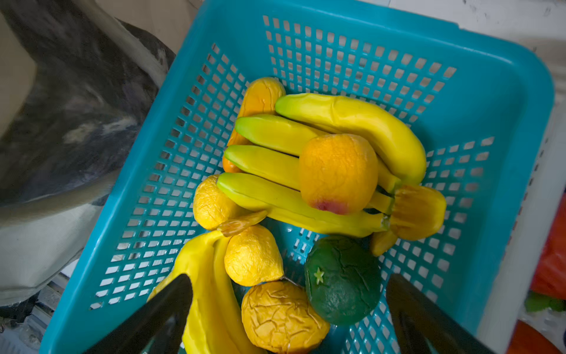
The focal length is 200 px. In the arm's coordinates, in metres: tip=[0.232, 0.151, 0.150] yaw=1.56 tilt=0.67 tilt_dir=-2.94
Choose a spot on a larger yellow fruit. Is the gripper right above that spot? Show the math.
Larger yellow fruit: at (284, 326)
Spot straight below the gripper: (307, 242)
Gap right in the picture ≈ -0.019 m
Gap up in the picture ≈ -0.061 m
Picture right, in the arm's axes = (cos(yaw), sin(yaw)) = (cos(1.56), sin(1.56)) = (0.011, 1.000)
Picture up, in the arm's axes = (-sin(yaw), cos(yaw)) = (-1.000, 0.011)
Move = gap right × picture right + gap up × picture up = -0.019 × (0.011, 1.000) + (-0.061) × (-1.000, 0.011) = (0.061, -0.020) m
Goal = tip + move = (0.232, 0.151) + (0.061, -0.020) = (0.293, 0.131) m
Distance to move = √(0.061² + (-0.020)²) = 0.064 m
Lined up (within 0.02 m)? 0.064 ≥ 0.02, so no
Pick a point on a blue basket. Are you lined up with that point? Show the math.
Blue basket: at (464, 85)
Spot straight below the gripper: (307, 242)
Gap right in the picture ≈ 0.127 m
Gap up in the picture ≈ 0.118 m
Picture right, in the arm's axes = (cos(yaw), sin(yaw)) = (cos(1.56), sin(1.56)) = (0.011, 1.000)
Picture up, in the arm's axes = (-sin(yaw), cos(yaw)) = (-1.000, 0.011)
Move = gap right × picture right + gap up × picture up = 0.127 × (0.011, 1.000) + 0.118 × (-1.000, 0.011) = (-0.117, 0.128) m
Goal = tip + move = (0.232, 0.151) + (-0.117, 0.128) = (0.115, 0.279) m
Distance to move = √((-0.117)² + 0.128²) = 0.173 m
Lined up (within 0.02 m)? 0.173 ≥ 0.02, so no
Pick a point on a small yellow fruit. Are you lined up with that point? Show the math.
Small yellow fruit: at (252, 258)
Spot straight below the gripper: (307, 242)
Gap right in the picture ≈ -0.049 m
Gap up in the picture ≈ -0.008 m
Picture right, in the arm's axes = (cos(yaw), sin(yaw)) = (cos(1.56), sin(1.56)) = (0.011, 1.000)
Picture up, in the arm's axes = (-sin(yaw), cos(yaw)) = (-1.000, 0.011)
Move = gap right × picture right + gap up × picture up = -0.049 × (0.011, 1.000) + (-0.008) × (-1.000, 0.011) = (0.007, -0.049) m
Goal = tip + move = (0.232, 0.151) + (0.007, -0.049) = (0.239, 0.102) m
Distance to move = √(0.007² + (-0.049)²) = 0.049 m
Lined up (within 0.02 m)? 0.049 ≥ 0.02, so no
